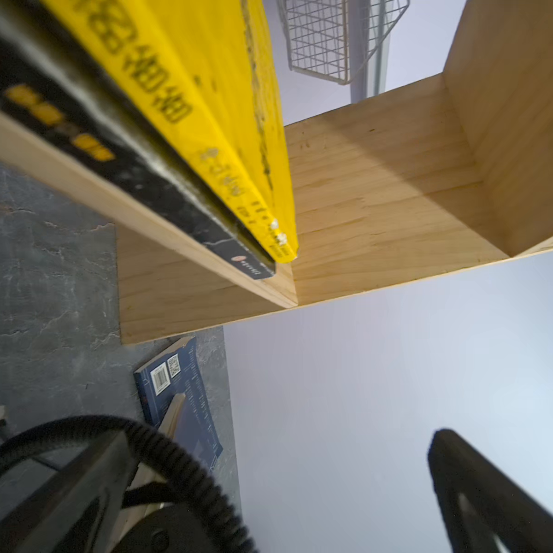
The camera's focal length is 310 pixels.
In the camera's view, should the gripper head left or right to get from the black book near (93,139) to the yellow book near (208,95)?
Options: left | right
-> right
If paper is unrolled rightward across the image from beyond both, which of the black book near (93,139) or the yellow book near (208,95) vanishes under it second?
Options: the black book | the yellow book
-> the yellow book
